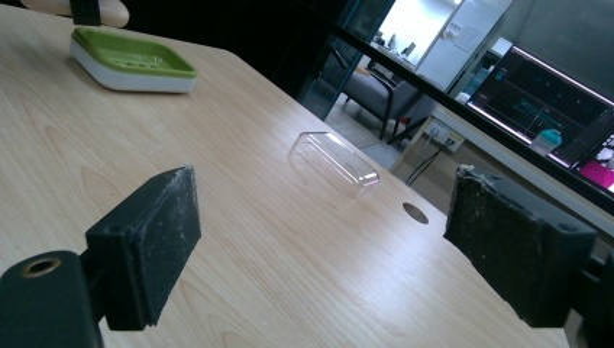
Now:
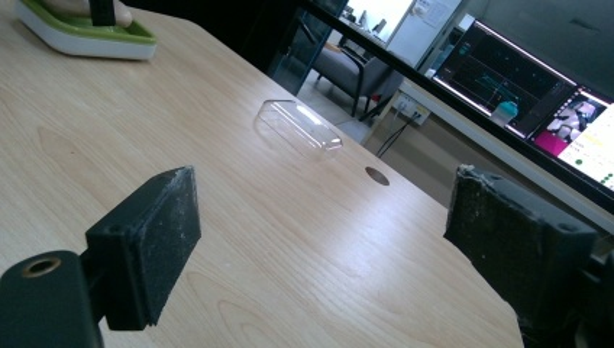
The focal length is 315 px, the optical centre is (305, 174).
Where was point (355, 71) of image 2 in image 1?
[384, 95]
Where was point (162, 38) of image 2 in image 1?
[202, 69]
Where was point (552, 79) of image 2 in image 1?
[599, 105]
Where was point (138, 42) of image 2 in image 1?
[179, 76]
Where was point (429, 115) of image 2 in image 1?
[463, 142]
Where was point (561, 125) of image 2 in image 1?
[611, 155]
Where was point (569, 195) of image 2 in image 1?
out of view
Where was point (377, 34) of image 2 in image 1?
[406, 57]
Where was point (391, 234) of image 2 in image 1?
[434, 282]
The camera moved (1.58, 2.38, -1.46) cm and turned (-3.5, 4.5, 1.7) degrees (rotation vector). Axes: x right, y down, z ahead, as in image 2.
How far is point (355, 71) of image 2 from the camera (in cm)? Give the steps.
Same point in image 1: (384, 95)
Lens distortion: small
With the camera's turn undone = (384, 95) rotated by (3.5, -4.5, -1.7) degrees = (357, 74)
Shift in y = 74 - 71 = 3 px, too small to triangulate
Depth by eye: about 266.5 cm
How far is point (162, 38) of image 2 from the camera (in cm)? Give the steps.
Same point in image 1: (202, 69)
Lens distortion: small
With the camera's turn undone = (202, 69) rotated by (3.5, -4.5, -1.7) degrees = (168, 47)
Shift in y = 47 - 38 = 9 px, too small to triangulate
Depth by eye: about 57.6 cm
